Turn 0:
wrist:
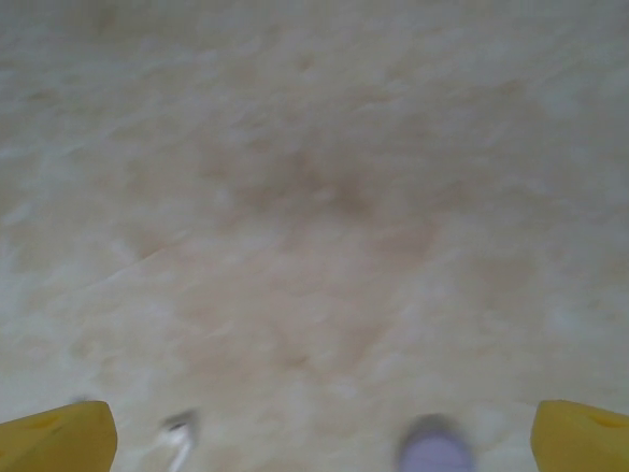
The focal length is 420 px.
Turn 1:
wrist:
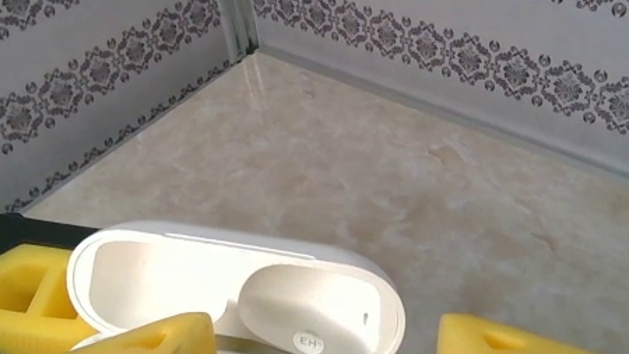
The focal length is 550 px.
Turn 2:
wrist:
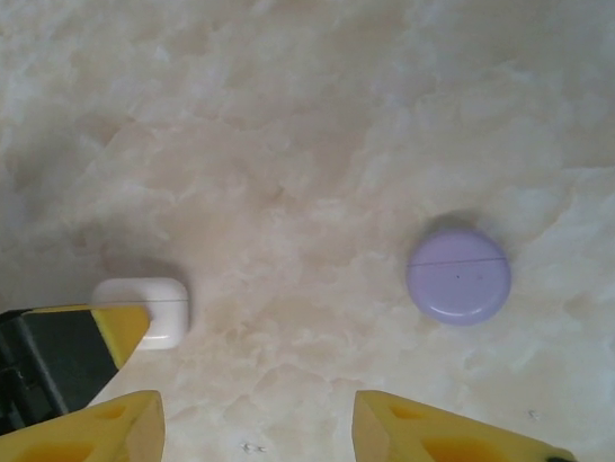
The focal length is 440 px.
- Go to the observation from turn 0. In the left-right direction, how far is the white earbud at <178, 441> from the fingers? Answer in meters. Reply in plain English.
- About 0.091 m left, I think.
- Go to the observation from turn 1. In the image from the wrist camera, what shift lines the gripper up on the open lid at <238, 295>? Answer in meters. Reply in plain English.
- The move is 0.015 m left and 0.004 m up.
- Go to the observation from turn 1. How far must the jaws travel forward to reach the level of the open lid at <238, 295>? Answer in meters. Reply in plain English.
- 0.006 m more.
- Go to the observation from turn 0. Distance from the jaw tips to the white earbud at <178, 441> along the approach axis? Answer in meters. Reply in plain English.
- 0.123 m more.
